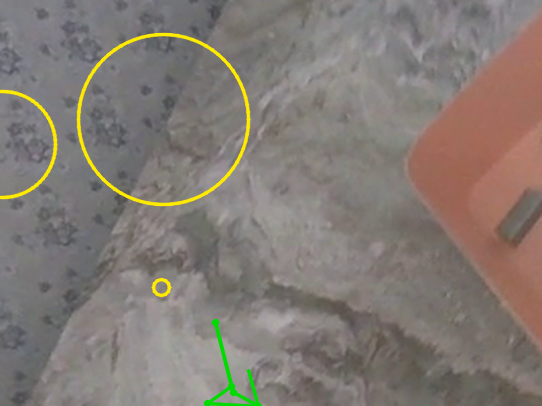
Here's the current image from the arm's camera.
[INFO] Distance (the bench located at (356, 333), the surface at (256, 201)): 177 mm.
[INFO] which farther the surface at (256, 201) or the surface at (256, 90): The surface at (256, 90).
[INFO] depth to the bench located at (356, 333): 434 mm.
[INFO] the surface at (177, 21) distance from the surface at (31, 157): 222 mm.
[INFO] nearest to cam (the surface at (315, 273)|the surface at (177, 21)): The surface at (315, 273).
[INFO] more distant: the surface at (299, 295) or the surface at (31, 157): The surface at (31, 157).
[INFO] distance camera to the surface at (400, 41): 556 mm.
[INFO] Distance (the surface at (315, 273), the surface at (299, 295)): 17 mm.
